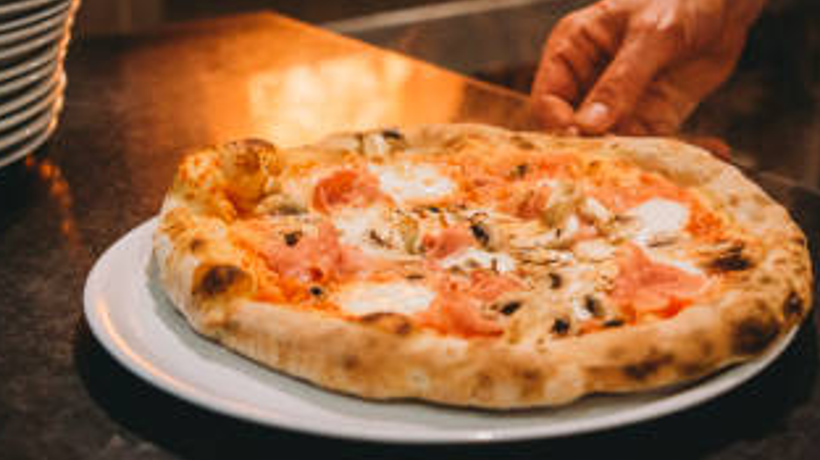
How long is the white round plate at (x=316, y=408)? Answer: 292 millimeters
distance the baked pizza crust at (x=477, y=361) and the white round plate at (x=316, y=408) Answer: 73 millimeters
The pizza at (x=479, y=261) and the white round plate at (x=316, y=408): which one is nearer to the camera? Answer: the white round plate
